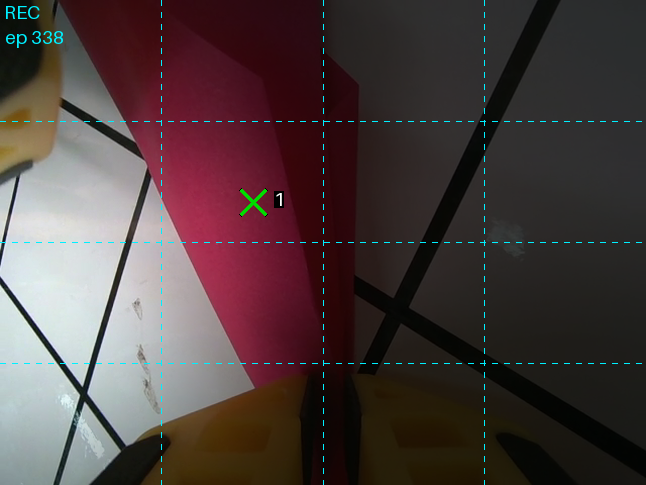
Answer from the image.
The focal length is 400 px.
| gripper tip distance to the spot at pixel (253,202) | 4.8 cm |
